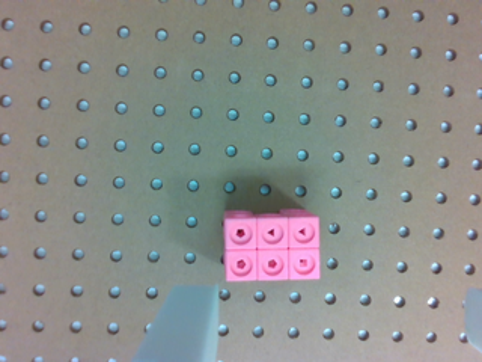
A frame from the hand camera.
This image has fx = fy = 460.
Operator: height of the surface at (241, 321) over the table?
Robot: Its height is 0 mm.
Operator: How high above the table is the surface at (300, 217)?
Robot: Its height is 39 mm.
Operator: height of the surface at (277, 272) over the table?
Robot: Its height is 40 mm.
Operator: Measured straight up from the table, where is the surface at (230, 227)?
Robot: Its height is 40 mm.
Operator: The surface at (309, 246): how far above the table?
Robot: Its height is 40 mm.
